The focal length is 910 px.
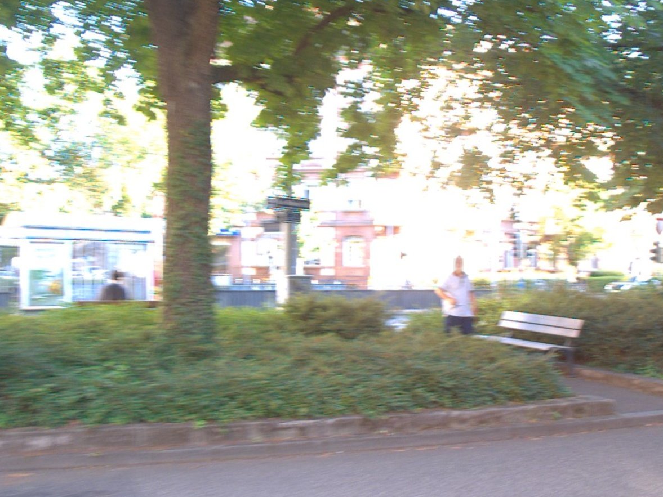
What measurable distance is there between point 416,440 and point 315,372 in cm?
140

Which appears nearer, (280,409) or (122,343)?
(280,409)

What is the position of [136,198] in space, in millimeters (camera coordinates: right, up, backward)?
(-10007, 2460, -46928)

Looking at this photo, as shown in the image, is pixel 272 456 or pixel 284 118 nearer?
pixel 272 456

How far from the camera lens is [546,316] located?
13.6 m

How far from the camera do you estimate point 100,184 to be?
4789cm

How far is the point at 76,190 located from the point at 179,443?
4013cm

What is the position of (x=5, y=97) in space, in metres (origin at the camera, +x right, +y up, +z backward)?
(-5.42, 2.40, -15.22)

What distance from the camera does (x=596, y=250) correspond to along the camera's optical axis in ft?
260

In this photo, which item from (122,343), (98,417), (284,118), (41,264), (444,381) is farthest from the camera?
(41,264)

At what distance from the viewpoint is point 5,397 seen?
8124 mm

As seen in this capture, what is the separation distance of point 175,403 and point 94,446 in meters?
0.85

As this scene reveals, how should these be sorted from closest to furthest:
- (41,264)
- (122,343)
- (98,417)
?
(98,417)
(122,343)
(41,264)

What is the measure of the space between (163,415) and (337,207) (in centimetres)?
5575

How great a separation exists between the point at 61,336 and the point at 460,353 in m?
4.47

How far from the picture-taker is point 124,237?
2729 cm

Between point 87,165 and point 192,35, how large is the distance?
37183 mm

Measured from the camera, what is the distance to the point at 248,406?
8572 mm

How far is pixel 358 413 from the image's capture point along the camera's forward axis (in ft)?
28.1

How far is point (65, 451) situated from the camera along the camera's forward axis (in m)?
7.57

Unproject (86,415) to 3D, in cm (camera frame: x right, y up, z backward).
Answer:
(-216, -140, -803)

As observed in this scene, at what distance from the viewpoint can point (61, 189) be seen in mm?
42978

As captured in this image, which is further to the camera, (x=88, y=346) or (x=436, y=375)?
(x=88, y=346)
